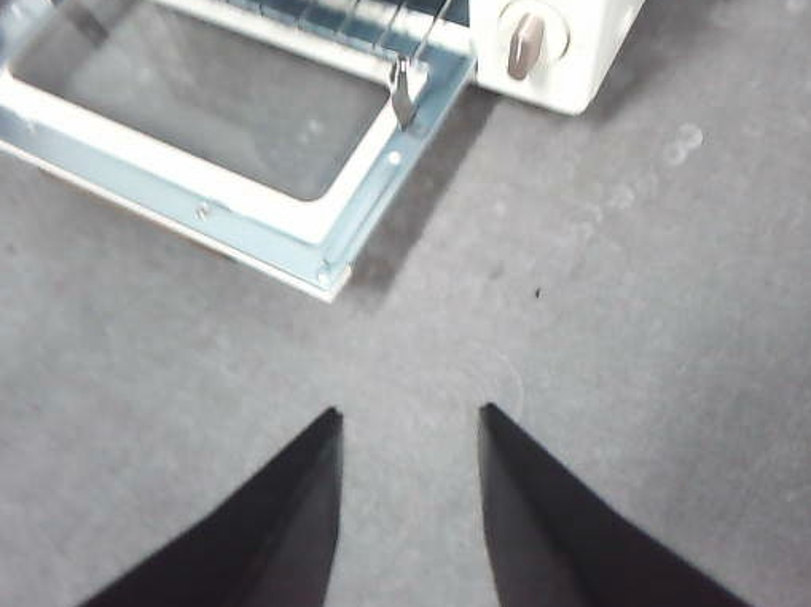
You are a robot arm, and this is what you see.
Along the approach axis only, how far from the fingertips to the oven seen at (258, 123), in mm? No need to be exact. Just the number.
342
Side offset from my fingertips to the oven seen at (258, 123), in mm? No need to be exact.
left by 93
